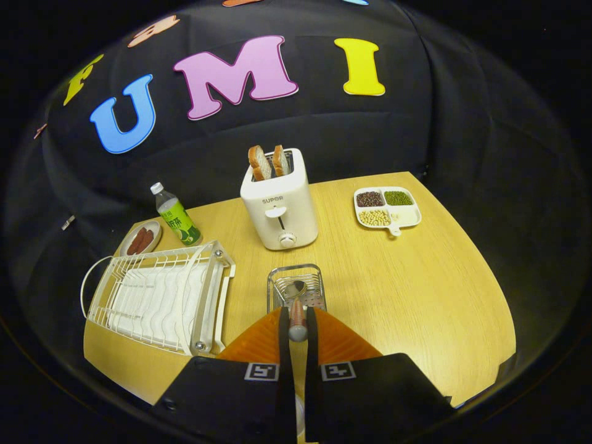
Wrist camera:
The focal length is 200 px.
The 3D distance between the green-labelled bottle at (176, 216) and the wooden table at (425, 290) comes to 53.0 cm.
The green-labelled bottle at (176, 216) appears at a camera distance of 41.0 cm.
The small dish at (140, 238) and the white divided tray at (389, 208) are 73.8 cm apart.
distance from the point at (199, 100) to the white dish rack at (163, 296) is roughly 62.2 cm
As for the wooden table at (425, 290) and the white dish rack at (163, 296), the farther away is the white dish rack.
